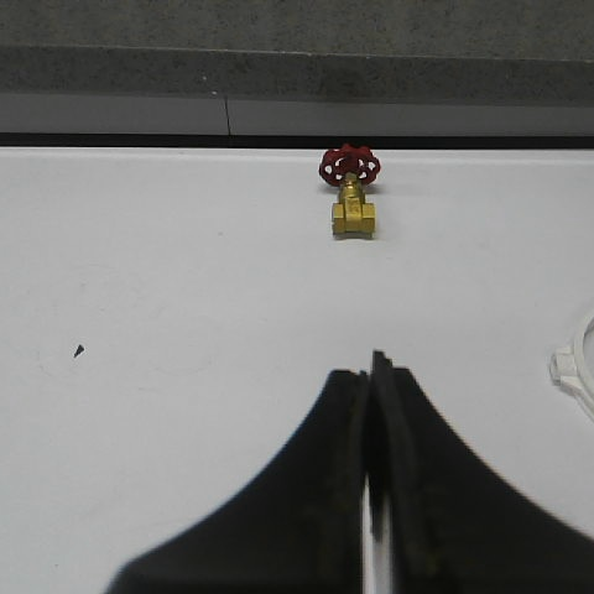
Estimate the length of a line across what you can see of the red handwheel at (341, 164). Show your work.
True span ≈ 5.2 cm
Edge pixels: (319, 166), (378, 163)
Span in pixels = sqrt((378 - 319)^2 + (166 - 163)^2) = 59 px
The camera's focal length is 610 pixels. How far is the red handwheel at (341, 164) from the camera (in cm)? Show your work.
Depth = focal length * true span / span in pixels = 610 * 5.2 / 59 = 53.8 cm
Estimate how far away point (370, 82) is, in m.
0.534
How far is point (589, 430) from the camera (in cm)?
38.1
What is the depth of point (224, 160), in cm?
56.0
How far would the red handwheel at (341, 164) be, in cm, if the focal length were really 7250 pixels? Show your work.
Depth = focal length * true span / span in pixels = 7250 * 5.2 / 59 = 639.0 cm
